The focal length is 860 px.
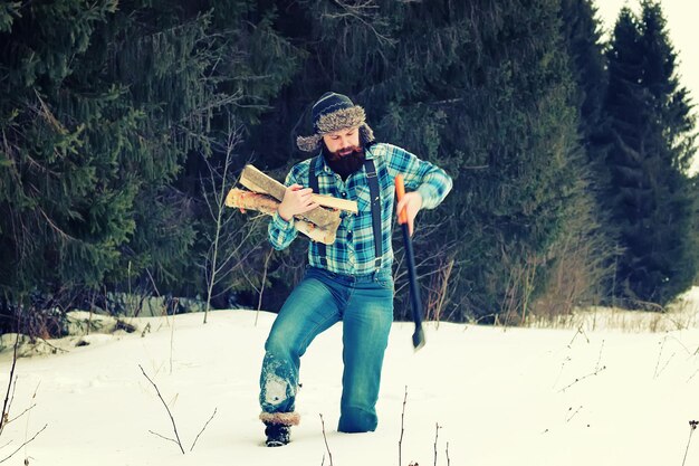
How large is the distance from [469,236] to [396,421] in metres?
10.0

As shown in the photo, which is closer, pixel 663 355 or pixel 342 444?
pixel 342 444

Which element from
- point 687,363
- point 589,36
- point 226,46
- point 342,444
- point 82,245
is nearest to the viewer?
point 342,444

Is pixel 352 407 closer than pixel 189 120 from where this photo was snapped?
Yes

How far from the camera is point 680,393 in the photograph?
5.40 meters

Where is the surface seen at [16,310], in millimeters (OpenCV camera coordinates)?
(-3550, 821, 9211)

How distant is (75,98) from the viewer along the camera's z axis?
26.7 ft

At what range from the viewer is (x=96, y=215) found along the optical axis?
325 inches

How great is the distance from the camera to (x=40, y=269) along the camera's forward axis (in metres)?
8.29

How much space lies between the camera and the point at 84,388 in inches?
250

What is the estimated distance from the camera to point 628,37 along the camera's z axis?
100 ft

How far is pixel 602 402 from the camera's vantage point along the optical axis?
206 inches

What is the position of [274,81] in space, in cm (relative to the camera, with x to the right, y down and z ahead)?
(-101, -204, 1159)

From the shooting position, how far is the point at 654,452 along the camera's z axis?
4.12m

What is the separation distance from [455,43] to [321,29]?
77.2 inches

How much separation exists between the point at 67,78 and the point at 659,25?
2615 cm

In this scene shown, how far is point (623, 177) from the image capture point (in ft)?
97.8

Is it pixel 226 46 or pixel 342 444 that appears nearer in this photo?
pixel 342 444

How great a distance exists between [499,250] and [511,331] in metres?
6.38

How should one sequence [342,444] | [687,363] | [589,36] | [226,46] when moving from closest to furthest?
[342,444]
[687,363]
[226,46]
[589,36]

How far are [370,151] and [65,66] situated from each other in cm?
403

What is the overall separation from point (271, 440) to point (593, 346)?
13.8 feet

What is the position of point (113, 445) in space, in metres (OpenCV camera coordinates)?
(-1.26, 1.13, 4.60)
